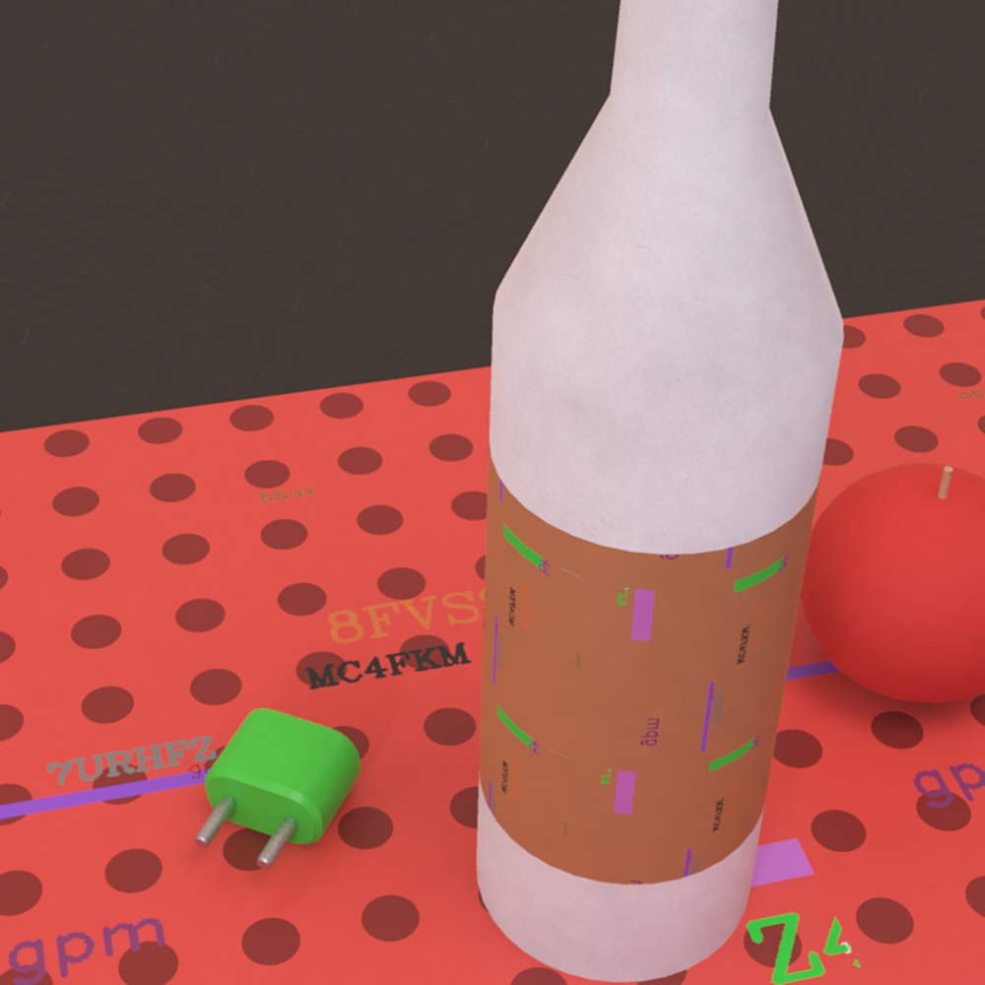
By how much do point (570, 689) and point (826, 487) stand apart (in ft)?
0.818

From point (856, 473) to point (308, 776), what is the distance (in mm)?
244

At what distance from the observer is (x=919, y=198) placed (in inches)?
102.42

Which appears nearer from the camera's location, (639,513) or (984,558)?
(639,513)

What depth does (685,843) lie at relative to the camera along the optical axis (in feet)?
1.581

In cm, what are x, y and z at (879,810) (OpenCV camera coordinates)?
(11.1, 9.1, 56.3)

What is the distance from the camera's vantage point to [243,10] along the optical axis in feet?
9.777

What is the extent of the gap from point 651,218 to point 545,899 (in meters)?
0.198

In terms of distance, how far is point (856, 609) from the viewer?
56.3 cm

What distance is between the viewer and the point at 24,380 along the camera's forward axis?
2.240 metres

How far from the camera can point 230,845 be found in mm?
547

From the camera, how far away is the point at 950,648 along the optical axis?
55.6cm

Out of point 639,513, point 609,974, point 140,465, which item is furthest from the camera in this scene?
point 140,465

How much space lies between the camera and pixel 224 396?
222.6cm

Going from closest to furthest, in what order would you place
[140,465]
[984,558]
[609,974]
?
1. [609,974]
2. [984,558]
3. [140,465]

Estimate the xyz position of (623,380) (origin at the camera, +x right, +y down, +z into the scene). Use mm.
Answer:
(27, -23, 395)

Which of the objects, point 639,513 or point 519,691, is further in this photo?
point 519,691

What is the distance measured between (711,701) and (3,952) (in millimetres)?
205

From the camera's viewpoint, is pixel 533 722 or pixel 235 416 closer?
pixel 533 722

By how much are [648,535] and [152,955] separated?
196mm

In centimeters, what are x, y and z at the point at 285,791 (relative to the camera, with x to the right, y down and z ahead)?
(-5.7, 8.2, 53.4)

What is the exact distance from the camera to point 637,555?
1.376ft

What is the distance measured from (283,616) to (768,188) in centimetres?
27.8
